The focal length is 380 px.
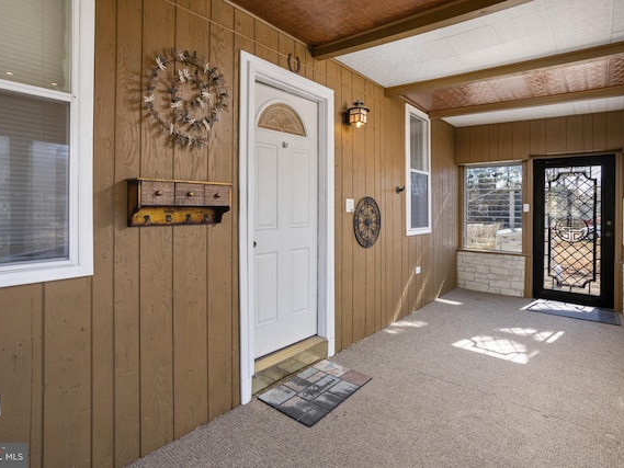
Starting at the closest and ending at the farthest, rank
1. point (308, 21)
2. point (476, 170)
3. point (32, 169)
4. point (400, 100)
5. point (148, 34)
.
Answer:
point (32, 169), point (148, 34), point (308, 21), point (400, 100), point (476, 170)

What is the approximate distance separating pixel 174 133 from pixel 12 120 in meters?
0.71

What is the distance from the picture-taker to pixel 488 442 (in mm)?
2135

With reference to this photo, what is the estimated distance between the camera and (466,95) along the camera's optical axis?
425cm

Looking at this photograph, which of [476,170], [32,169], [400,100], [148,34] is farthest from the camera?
[476,170]

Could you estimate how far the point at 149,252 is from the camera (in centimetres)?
197

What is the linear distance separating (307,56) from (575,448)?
3.09m

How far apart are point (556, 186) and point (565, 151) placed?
49 cm

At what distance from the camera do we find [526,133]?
5.32m

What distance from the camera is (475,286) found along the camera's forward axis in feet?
19.2

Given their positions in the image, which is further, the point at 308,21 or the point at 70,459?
the point at 308,21

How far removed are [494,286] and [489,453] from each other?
4.07 meters

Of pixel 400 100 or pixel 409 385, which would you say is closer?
pixel 409 385

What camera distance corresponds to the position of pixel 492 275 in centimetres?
569

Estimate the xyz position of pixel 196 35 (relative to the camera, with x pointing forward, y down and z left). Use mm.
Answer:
(2142, -1136, 660)

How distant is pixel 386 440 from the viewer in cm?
215

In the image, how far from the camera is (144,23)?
190 cm

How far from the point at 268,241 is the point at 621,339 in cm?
365

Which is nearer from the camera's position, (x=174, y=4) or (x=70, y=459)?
(x=70, y=459)

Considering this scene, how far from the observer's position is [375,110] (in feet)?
12.7

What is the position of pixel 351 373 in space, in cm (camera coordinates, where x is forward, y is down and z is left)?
(296, 109, -31)

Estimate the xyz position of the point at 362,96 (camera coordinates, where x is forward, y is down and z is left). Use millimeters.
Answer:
(3664, -1327, -485)

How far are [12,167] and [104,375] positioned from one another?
1.03 metres
